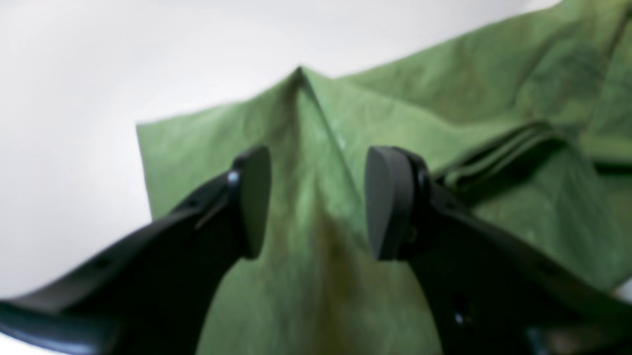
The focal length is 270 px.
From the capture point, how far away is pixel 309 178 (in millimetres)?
147

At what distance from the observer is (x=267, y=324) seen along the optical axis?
0.134 meters

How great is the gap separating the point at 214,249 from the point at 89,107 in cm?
19.4

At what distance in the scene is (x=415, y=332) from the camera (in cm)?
12.9

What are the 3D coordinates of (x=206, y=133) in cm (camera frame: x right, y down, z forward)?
(-7.0, -2.9, 16.4)

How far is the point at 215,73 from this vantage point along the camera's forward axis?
0.642ft

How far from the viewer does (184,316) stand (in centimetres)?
6.8

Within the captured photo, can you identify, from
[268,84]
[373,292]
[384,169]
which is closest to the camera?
[384,169]

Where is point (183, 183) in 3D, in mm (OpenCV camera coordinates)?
(-81, 2, 158)

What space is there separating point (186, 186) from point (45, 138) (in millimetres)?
126

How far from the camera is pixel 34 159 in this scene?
0.600 feet

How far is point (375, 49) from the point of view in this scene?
0.199 meters

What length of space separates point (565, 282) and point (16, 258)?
26.3cm

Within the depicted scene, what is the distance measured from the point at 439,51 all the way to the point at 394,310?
0.549 feet

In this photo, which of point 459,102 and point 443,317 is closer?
point 443,317

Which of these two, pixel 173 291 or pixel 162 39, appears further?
pixel 162 39

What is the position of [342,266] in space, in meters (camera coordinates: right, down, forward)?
(0.011, 0.045, 0.142)

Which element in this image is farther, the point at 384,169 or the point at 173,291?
the point at 384,169

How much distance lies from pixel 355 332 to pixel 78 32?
307mm

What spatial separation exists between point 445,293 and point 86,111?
0.250m

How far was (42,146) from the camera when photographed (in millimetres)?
186

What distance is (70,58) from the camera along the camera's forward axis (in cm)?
20.9

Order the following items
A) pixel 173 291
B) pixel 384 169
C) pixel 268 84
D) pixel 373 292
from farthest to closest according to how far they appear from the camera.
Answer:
pixel 268 84 > pixel 373 292 > pixel 384 169 > pixel 173 291
